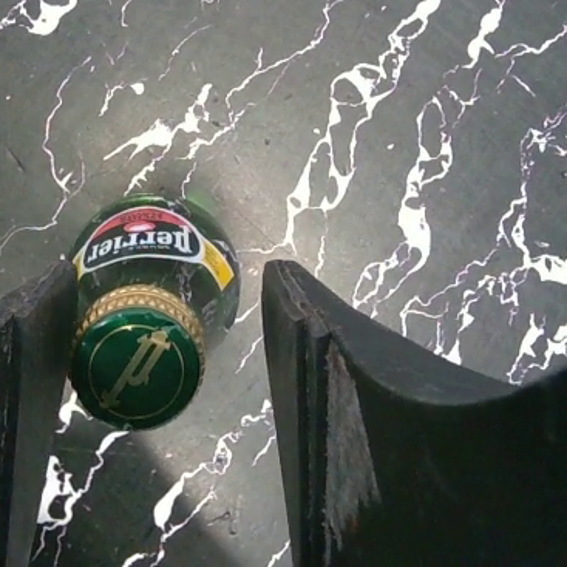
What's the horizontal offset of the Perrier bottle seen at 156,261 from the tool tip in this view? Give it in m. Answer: 0.004 m left
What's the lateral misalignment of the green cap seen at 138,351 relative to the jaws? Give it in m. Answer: 0.005 m left
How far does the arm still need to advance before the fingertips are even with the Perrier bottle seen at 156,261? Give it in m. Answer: 0.008 m
